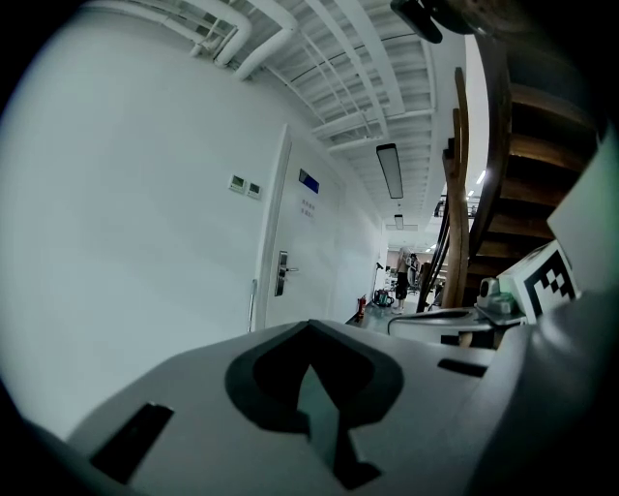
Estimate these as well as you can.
Looking at the spot at pixel column 203, row 242 and the spot at pixel column 378, row 169, what sits nearer the lens is the spot at pixel column 203, row 242.
The spot at pixel column 338, row 225 is at a depth of 1.6 m.
The spot at pixel column 351, row 232 sits 2.0 m from the camera.
The estimated depth of the spot at pixel column 309, row 262 from the camera is 1.2 m.
The direct distance between the spot at pixel column 256, row 218 and the spot at pixel column 351, row 232 works out to 1.5 m.
Along the camera's viewing axis, the spot at pixel column 195, row 329 is 0.5 m out.
The depth of the spot at pixel column 256, row 218 is 0.8 m.
